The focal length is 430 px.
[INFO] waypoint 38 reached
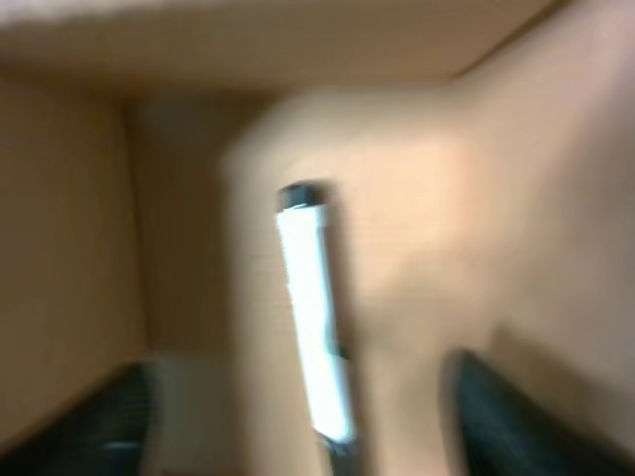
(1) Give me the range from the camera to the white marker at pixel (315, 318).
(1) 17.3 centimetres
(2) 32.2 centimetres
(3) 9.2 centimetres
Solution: 1
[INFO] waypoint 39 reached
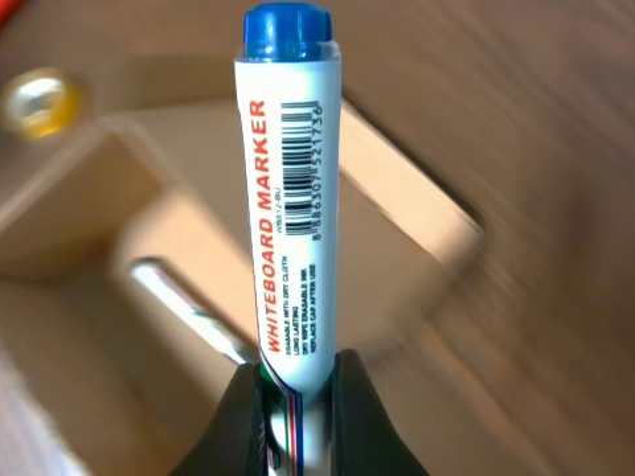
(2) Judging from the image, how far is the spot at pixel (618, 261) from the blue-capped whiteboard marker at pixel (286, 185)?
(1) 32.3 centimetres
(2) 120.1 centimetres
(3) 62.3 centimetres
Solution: 1
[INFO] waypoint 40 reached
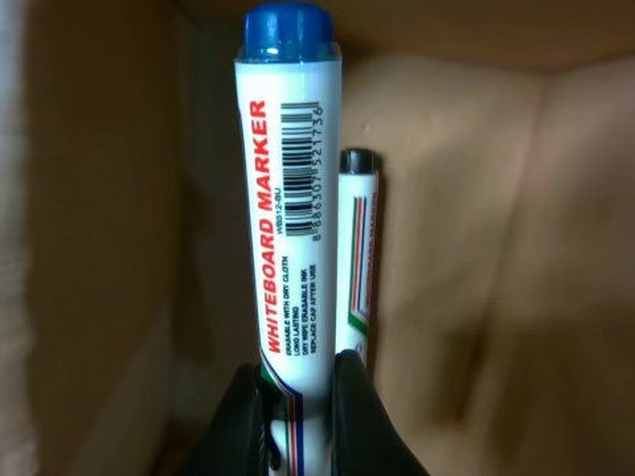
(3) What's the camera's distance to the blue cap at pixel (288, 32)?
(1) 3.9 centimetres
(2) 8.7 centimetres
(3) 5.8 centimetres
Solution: 3
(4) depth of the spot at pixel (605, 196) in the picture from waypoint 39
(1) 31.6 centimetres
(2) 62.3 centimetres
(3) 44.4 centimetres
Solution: 1
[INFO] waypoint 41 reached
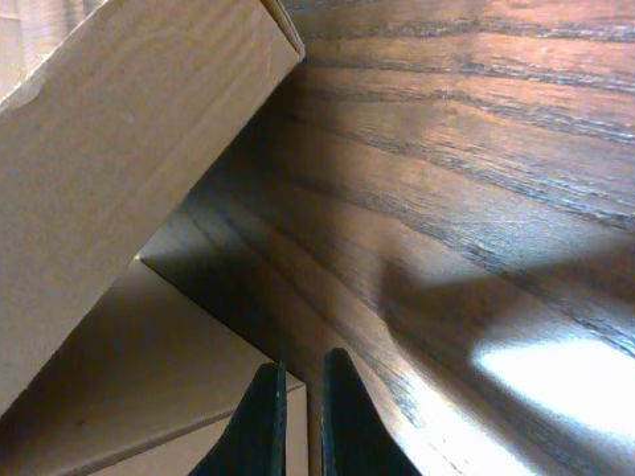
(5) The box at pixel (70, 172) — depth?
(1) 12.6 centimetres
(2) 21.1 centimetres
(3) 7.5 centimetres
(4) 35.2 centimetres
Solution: 3
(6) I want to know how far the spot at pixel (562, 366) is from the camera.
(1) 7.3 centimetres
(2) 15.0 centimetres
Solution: 1
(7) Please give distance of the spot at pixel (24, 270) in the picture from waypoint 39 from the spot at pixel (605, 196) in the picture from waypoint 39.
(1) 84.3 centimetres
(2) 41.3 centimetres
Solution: 2
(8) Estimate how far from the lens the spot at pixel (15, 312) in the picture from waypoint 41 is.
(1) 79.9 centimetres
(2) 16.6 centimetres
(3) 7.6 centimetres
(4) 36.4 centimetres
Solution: 3
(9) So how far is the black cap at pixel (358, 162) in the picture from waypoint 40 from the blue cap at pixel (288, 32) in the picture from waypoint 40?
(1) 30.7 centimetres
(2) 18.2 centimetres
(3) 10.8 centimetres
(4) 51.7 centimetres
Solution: 3
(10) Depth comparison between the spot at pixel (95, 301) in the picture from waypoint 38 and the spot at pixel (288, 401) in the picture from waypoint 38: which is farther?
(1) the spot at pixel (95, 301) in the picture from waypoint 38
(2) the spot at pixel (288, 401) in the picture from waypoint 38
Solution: 2
